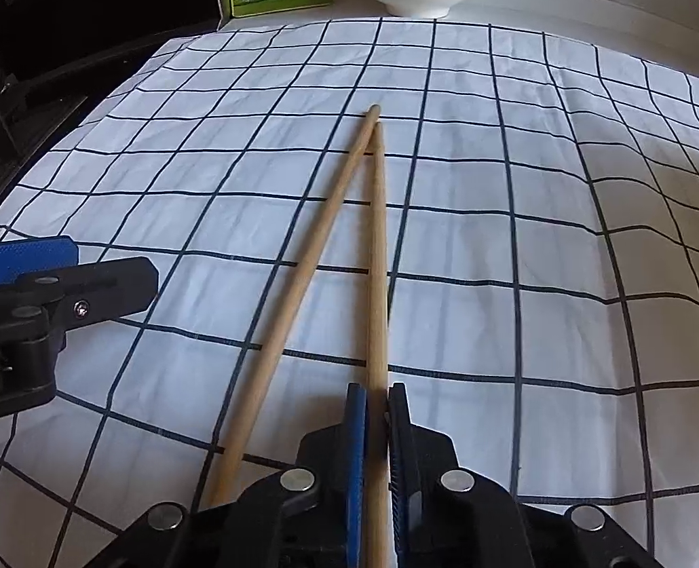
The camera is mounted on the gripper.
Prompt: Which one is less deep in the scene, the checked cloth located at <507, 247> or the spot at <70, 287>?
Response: the spot at <70, 287>

